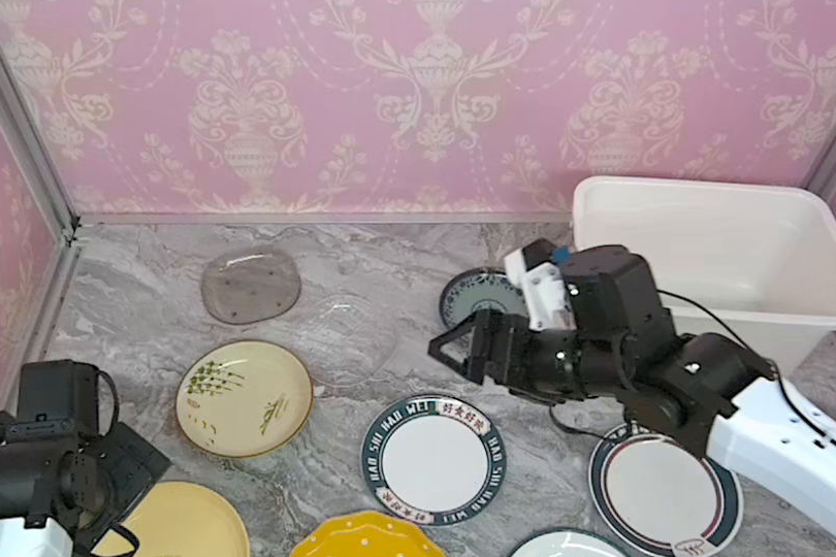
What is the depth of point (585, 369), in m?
0.639
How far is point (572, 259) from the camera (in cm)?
63.2
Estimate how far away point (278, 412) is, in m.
1.008
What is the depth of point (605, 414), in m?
1.014
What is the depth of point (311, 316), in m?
1.111
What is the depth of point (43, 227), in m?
1.236
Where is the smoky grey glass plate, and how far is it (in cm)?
(244, 286), 115.1 cm
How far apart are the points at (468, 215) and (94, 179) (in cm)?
60.6
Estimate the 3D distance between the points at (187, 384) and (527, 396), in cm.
50.4
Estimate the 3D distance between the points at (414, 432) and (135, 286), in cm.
48.6
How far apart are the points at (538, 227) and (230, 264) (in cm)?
48.8
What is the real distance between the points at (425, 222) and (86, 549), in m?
0.751
